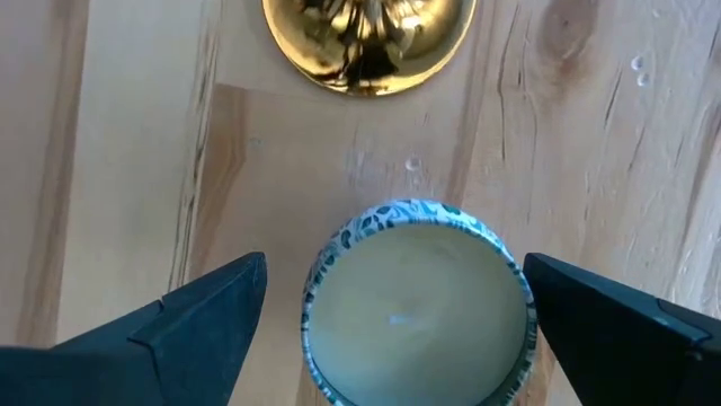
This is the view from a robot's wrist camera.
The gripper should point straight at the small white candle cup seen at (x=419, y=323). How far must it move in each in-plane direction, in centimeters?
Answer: Right 0.4 cm / down 0.9 cm
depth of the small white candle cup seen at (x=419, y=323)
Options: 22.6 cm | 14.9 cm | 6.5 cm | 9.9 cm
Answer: 9.9 cm
